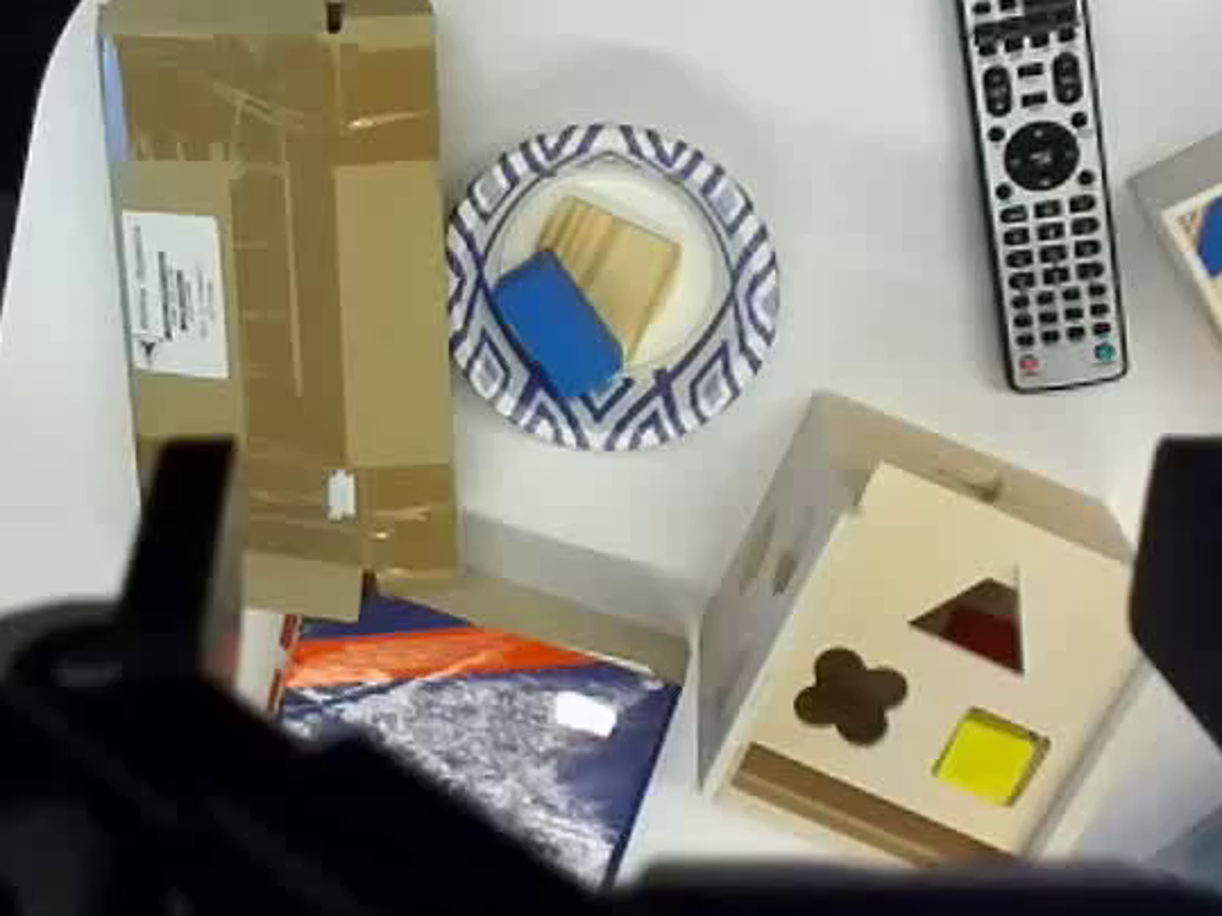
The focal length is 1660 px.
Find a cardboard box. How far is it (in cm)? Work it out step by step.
Position in the image: (291, 264)
Edges: (119, 291), (443, 275)
Span in the image = √((443 - 119)² + (291 - 275)²) = 324 px
Physical span ≈ 14.6 cm
Distance from the camera = focal length × physical span / span in the image = 1660 × 14.6 / 324 = 74.8 cm
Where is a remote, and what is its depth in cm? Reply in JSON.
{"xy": [1041, 150], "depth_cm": 70.0}
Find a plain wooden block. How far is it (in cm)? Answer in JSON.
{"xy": [611, 268], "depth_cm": 75.4}
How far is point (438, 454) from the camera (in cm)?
73.3
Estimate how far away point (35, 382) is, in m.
0.828
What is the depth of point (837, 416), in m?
0.741
